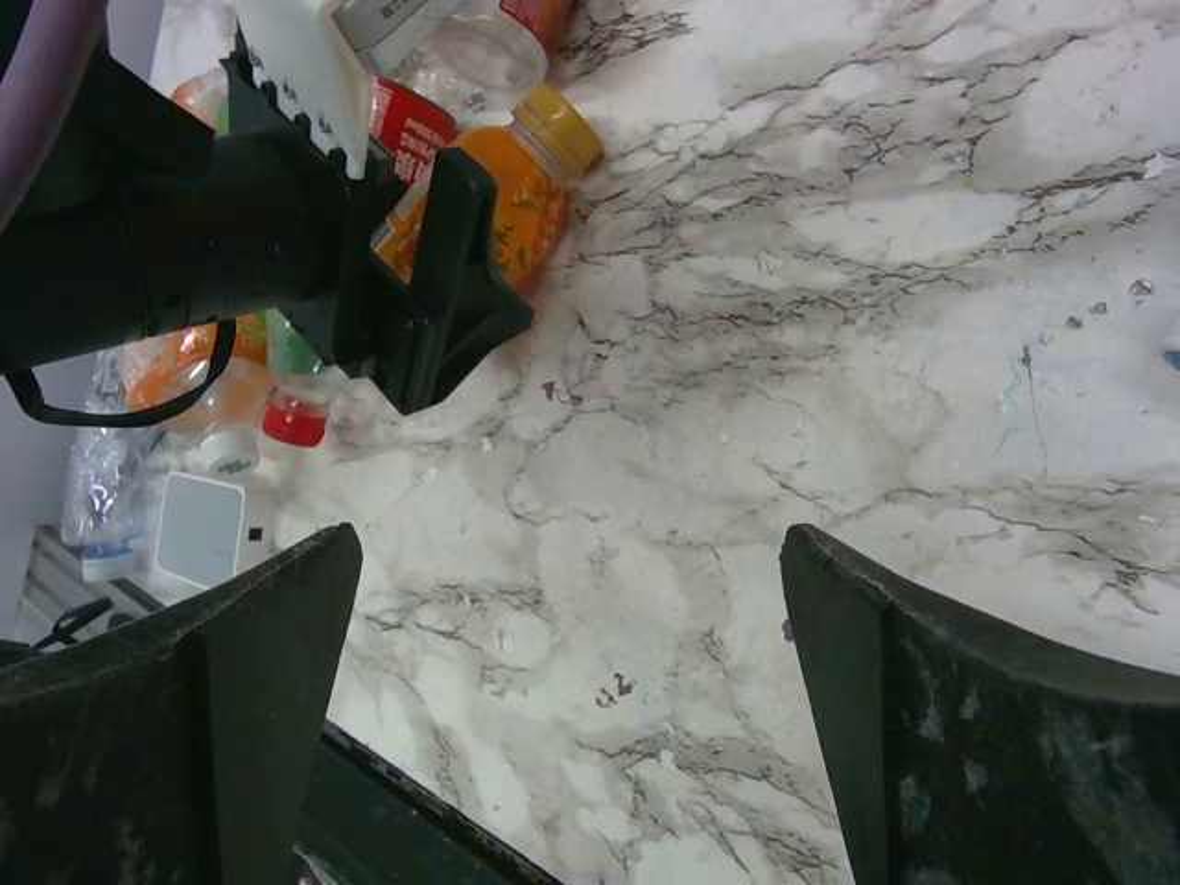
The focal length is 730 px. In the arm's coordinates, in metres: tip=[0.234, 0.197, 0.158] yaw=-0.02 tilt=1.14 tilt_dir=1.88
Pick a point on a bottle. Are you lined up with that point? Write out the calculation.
Bottle: at (539, 155)
Where the gripper would land, going straight down: (805, 552)
Gap right in the image ≈ -0.087 m
Gap up in the image ≈ 0.167 m
Image right, in the arm's axes = (cos(yaw), sin(yaw)) = (cos(-0.02), sin(-0.02)) = (1.000, -0.020)
Image up, in the arm's axes = (-sin(yaw), cos(yaw)) = (0.020, 1.000)
Move = gap right × image right + gap up × image up = -0.087 × (1.000, -0.020) + 0.167 × (0.020, 1.000) = (-0.084, 0.169) m
New position = tip + move = (0.234, 0.197) + (-0.084, 0.169) = (0.150, 0.366) m
Distance to move = √((-0.084)² + 0.169²) = 0.189 m
Lined up (within 0.02 m)? 0.189 ≥ 0.02, so no
